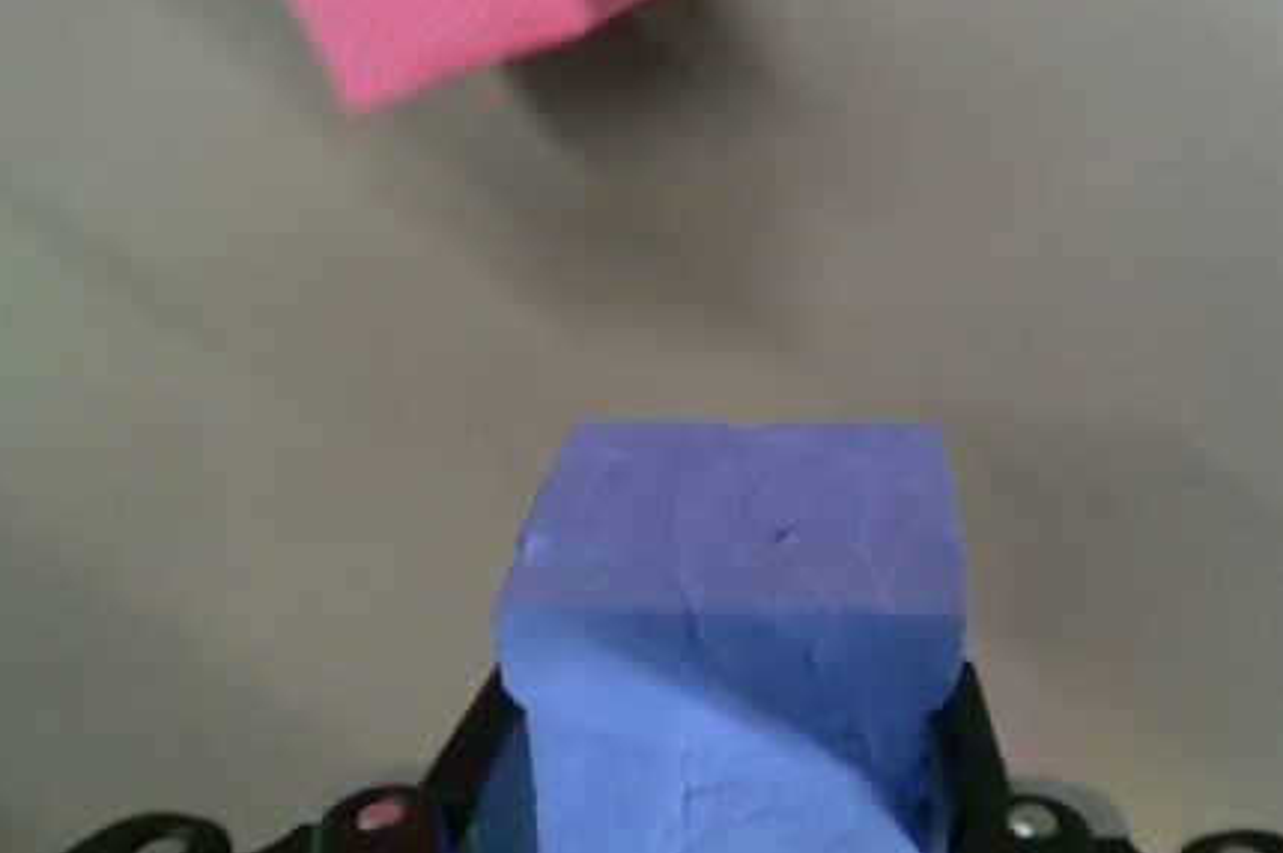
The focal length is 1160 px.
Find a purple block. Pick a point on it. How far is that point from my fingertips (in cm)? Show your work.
Where the fingertips would meet: pixel (736, 753), depth: about 16.4 cm
Purple block: pixel (729, 615), depth: about 13.6 cm
Ahead = object depth - fingertip depth = 13.6 - 16.4 = -2.8 cm
Right of the fingertips: about 0.1 cm
Down from the fingertips: about -2.7 cm
Distance = sqrt(ahead^2 + right^2 + down^2) = sqrt((-2.8)^2 + 0.1^2 + (-2.7)^2) = 3.9 cm
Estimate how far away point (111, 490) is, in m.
0.39
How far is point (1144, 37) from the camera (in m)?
0.25
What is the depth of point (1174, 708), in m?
0.33
